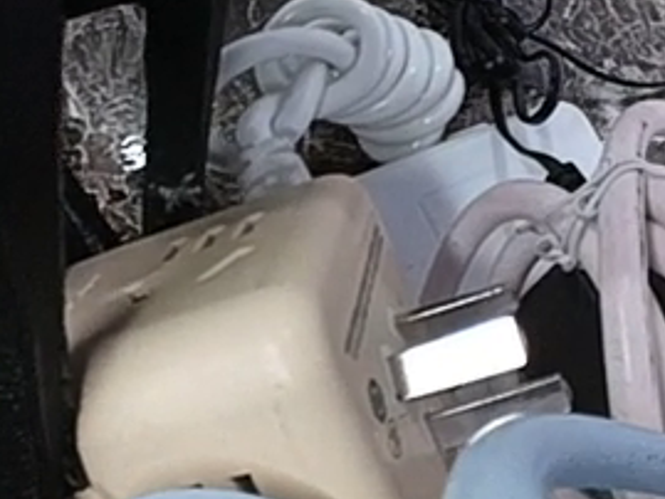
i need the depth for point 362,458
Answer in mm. ~91mm
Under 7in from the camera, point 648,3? No
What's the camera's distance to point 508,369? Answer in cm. ~10.9cm
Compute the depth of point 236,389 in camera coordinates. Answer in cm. ~8.8cm
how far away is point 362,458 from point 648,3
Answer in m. ~0.222m
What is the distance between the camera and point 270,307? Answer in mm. ~90mm
